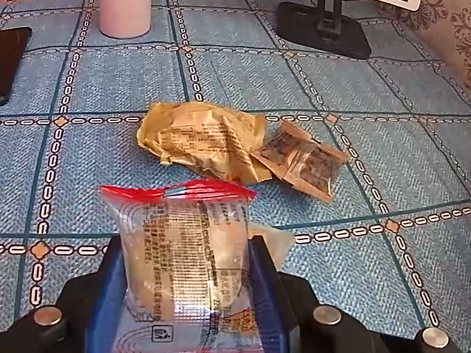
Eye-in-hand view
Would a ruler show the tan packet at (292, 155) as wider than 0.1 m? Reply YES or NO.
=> NO
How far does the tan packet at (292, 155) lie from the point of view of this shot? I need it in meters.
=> 0.26
